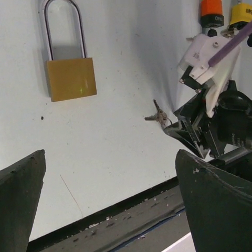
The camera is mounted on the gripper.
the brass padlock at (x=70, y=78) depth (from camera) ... 0.256 m
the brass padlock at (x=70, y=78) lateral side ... left
